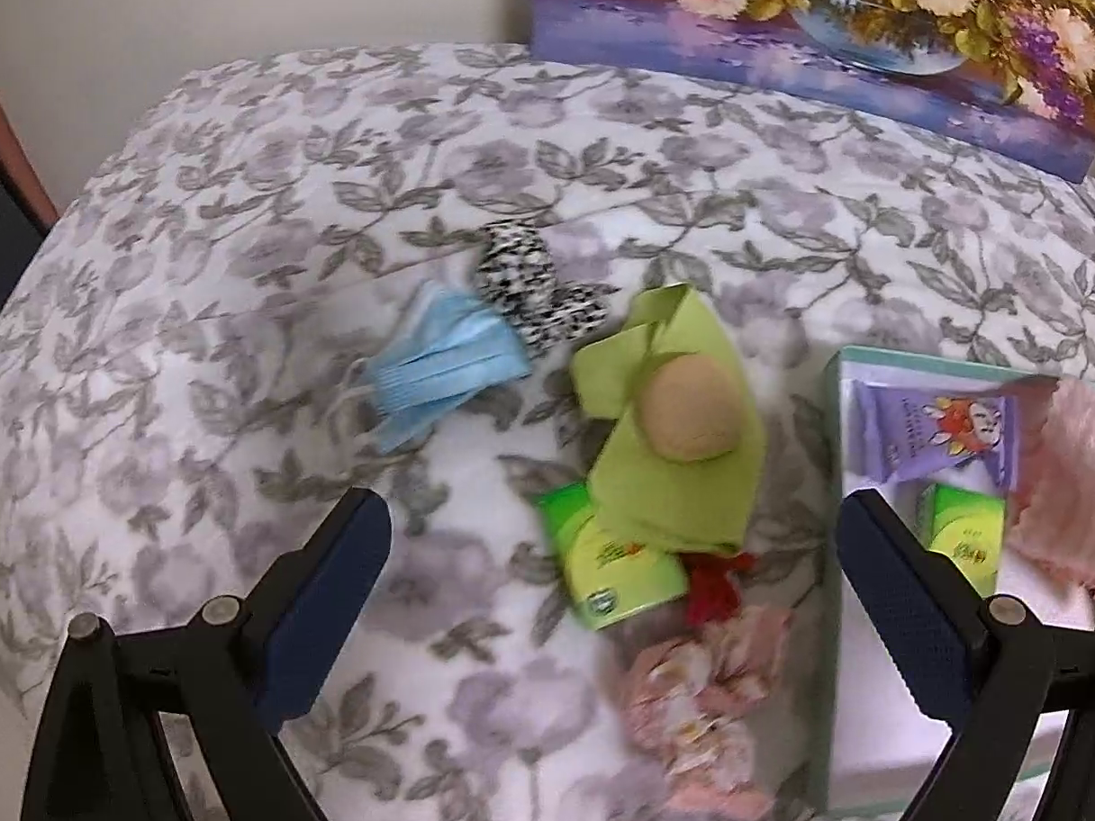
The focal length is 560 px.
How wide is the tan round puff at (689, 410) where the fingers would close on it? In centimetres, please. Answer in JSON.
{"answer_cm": 5}

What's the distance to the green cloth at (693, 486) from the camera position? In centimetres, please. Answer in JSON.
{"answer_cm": 24}

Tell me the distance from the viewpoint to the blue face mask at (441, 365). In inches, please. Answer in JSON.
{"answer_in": 10}

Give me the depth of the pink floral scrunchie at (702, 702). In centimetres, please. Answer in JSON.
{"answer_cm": 18}

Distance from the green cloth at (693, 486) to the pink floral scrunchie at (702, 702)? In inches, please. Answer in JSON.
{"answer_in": 4}

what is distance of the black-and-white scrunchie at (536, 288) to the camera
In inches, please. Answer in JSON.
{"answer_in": 10}

